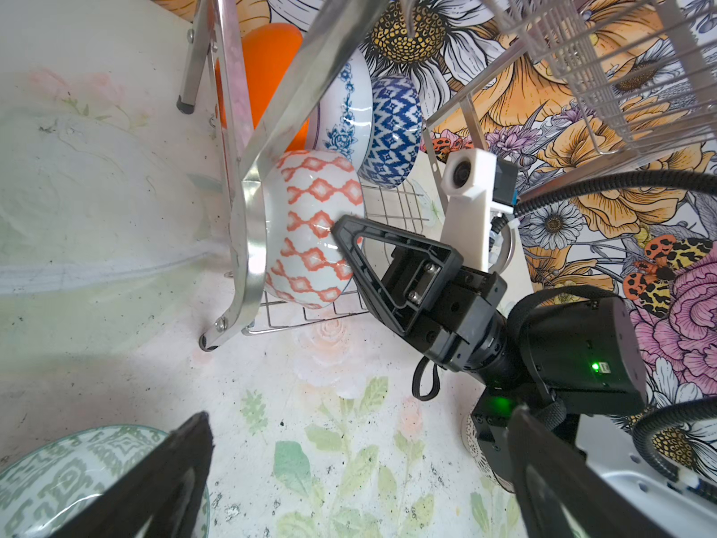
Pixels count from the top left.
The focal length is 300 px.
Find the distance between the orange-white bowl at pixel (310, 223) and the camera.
About 18.3cm
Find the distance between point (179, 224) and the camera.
About 28.1cm
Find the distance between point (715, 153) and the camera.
About 55.2cm
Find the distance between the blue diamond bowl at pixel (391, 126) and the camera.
About 29.6cm
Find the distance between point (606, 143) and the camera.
About 62.5cm
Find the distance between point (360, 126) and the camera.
About 26.0cm
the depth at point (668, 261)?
About 59.0cm
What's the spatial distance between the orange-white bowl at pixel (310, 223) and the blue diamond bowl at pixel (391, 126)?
About 16.8cm
